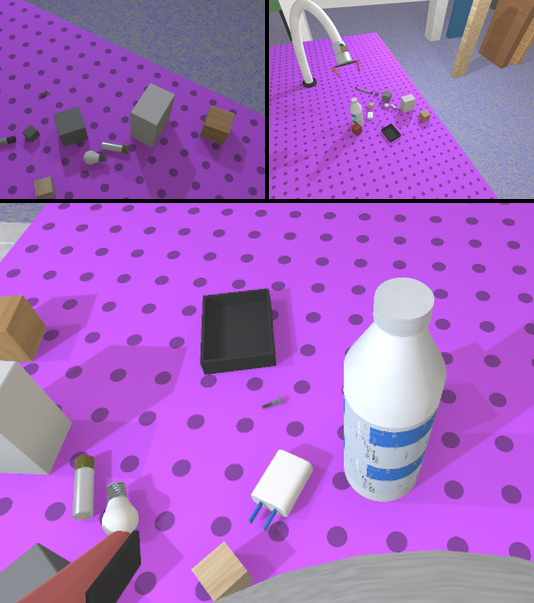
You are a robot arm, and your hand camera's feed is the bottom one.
how far to strafe and how far to raise or lower to aim at the cube seen at (x=221, y=574)
A rough figure will do.
81 mm left and 132 mm down

how far to strafe and how far to raise or lower to aim at the bottle
A rough figure will do.
26 mm right and 1 mm up

how far to strafe and how far to raise or lower to aim at the tray
A rough figure will do.
102 mm left and 9 mm up

